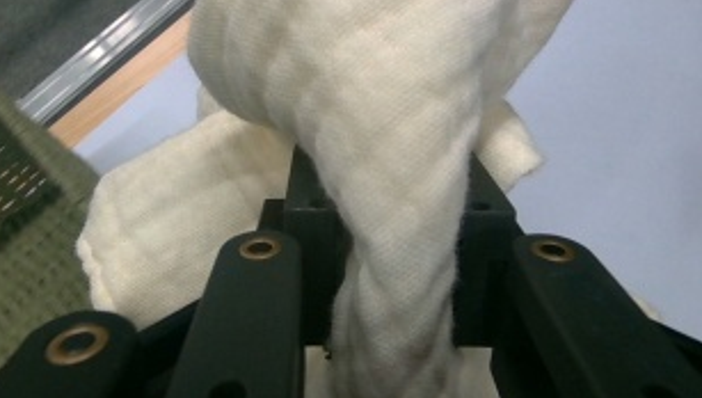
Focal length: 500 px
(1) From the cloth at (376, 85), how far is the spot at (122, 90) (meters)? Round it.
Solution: About 0.38m.
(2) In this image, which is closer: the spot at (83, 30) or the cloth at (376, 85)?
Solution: The cloth at (376, 85).
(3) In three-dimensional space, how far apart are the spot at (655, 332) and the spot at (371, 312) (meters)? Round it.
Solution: About 0.04m.
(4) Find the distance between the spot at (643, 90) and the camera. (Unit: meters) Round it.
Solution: About 0.38m.
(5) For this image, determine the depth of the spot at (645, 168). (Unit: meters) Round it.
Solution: About 0.36m.
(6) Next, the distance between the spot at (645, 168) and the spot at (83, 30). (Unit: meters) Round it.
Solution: About 1.26m.
